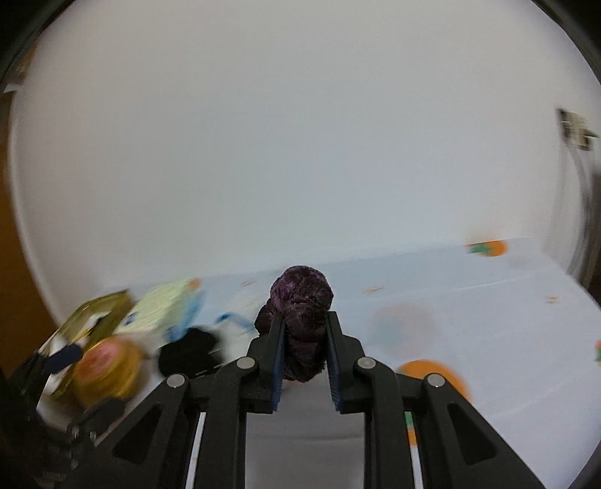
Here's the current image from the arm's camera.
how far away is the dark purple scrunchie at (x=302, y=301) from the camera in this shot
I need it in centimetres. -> around 10.9 cm
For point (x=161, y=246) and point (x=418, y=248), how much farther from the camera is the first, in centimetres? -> around 8.0 cm
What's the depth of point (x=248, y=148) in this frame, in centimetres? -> around 32.4 cm
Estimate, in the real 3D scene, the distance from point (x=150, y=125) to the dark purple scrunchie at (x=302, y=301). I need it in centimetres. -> around 44.3 cm
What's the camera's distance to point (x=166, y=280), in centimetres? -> around 48.5 cm
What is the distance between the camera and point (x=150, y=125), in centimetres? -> around 31.1 cm
